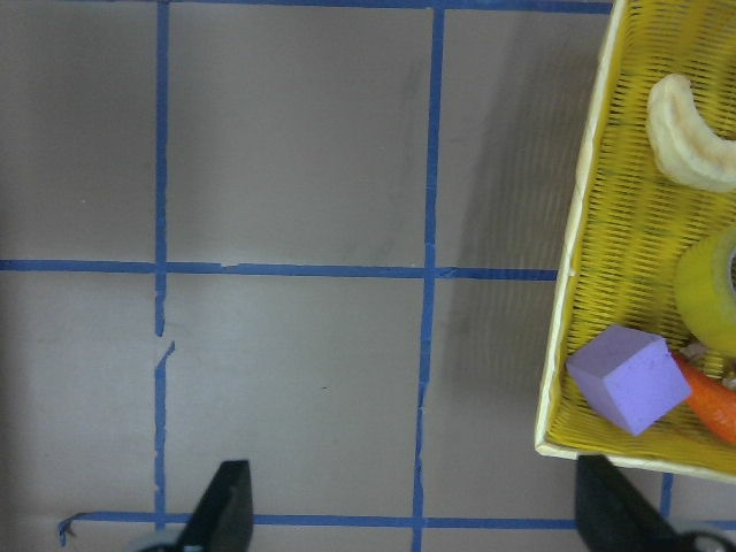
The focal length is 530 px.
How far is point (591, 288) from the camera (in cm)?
48.1
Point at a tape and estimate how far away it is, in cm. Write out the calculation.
Pixel: (704, 276)
Endpoints: (704, 239), (704, 343)
Size in pixels = 343 - 239 = 104 px
Physical size ≈ 8.8 cm
Depth = focal length * physical size / size in pixels = 530 * 8.8 / 104 = 44.8 cm
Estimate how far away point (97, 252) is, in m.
0.482
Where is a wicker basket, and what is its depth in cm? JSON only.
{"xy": [633, 223], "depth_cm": 48.1}
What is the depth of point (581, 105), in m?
0.476
